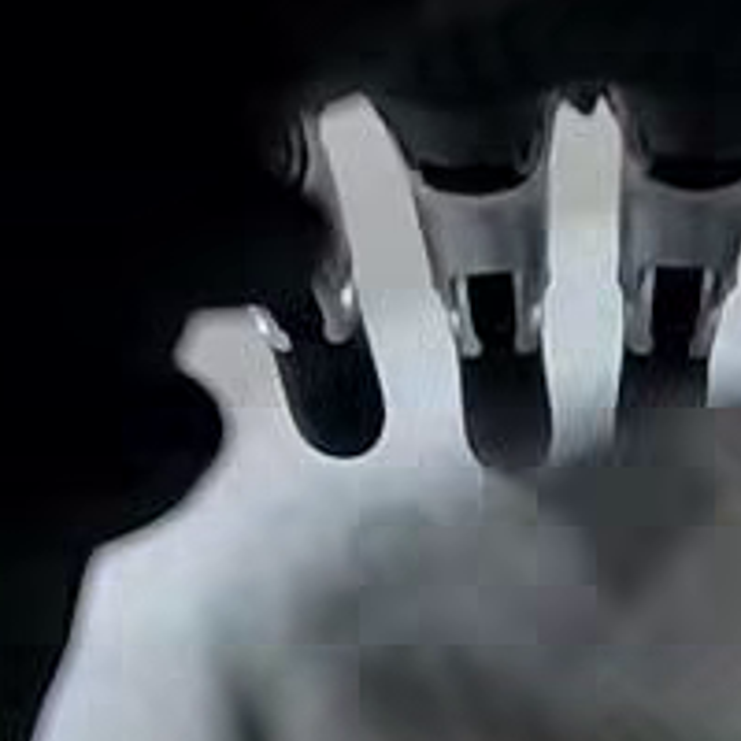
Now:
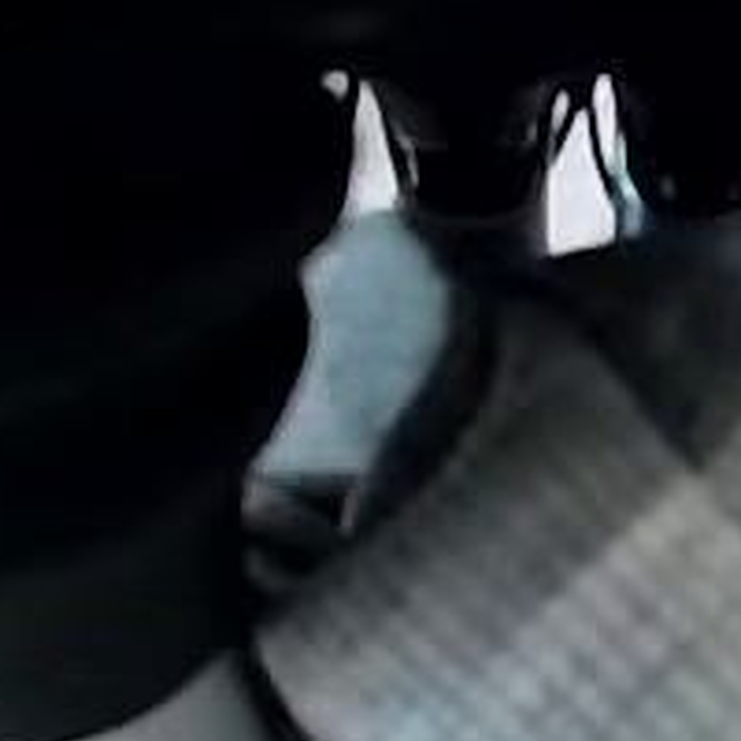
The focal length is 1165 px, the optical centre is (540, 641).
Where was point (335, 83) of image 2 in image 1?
on the gripper
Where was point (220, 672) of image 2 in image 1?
on the gripper
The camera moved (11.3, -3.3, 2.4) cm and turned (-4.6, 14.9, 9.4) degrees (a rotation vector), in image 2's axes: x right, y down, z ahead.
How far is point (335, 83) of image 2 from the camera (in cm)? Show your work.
Match in image 1: it moves with the camera, so can't triangulate
Estimated depth ≈ 6.1 cm
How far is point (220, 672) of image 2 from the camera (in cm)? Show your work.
Match in image 1: it moves with the camera, so can't triangulate
Estimated depth ≈ 9.2 cm
